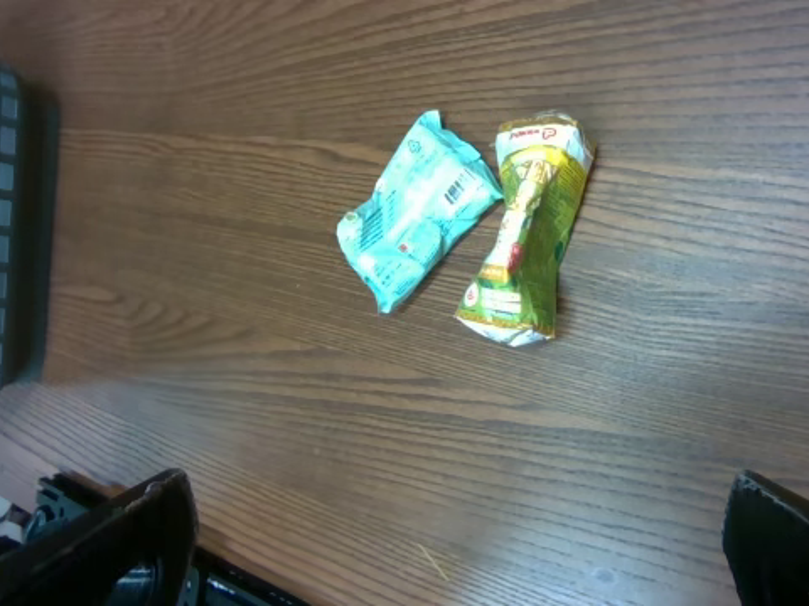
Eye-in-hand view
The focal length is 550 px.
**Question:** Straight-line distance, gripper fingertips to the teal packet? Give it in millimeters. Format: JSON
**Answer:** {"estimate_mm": 295}

